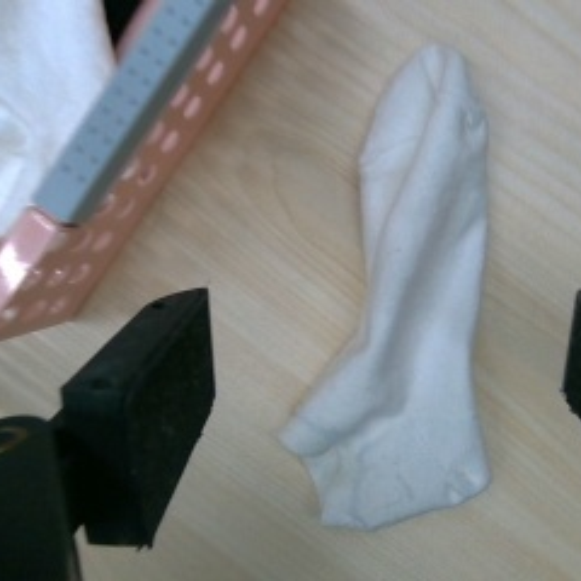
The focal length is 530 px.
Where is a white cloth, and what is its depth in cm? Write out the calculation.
Pixel: (383, 432)
Edge pixels: (382, 100), (385, 524)
Span in the image = sqrt((385 - 382)**2 + (524 - 100)**2) = 424 px
True span ~ 17.0 cm
Distance = focal length * true span / span in the image = 530 * 17.0 / 424 = 21.2 cm
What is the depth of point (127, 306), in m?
0.22
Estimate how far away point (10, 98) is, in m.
0.19
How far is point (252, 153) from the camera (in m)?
0.21
